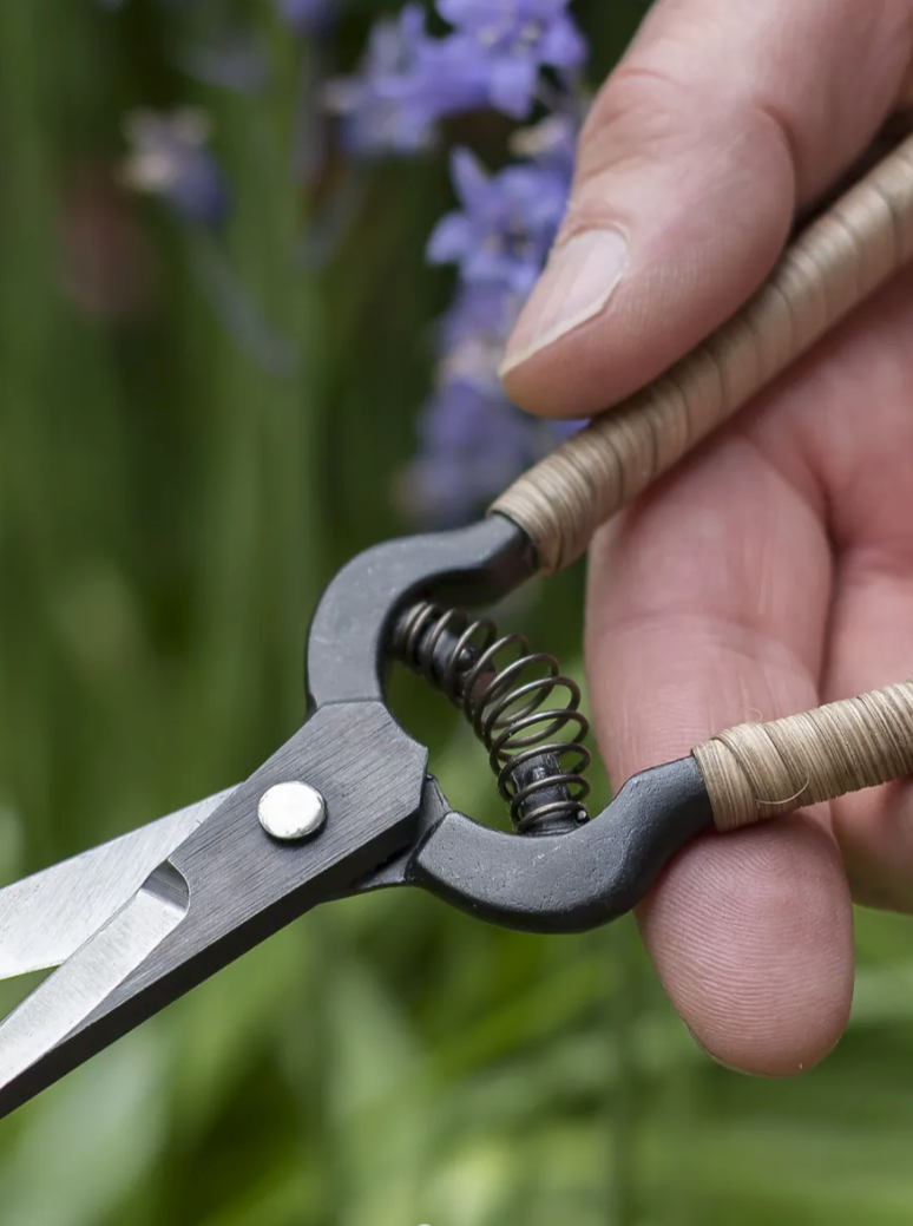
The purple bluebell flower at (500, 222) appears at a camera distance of 10 inches.
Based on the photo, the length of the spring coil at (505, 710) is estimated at 1 inch.
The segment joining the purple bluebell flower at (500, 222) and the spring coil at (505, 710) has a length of 3 inches.
